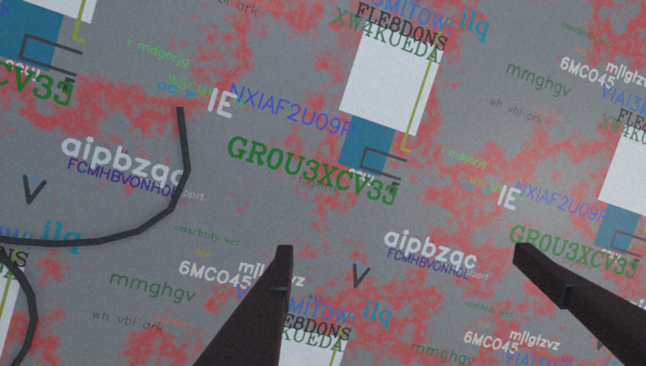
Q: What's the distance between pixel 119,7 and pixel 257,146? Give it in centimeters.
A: ~8.5 cm.
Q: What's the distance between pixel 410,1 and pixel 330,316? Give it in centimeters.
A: ~16.5 cm.
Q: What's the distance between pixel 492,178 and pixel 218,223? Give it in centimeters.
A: ~14.6 cm.
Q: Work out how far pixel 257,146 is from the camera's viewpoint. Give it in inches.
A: ~7.1 in.
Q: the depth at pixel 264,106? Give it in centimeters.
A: ~17.9 cm.
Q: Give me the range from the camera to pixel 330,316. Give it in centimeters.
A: ~19.7 cm.
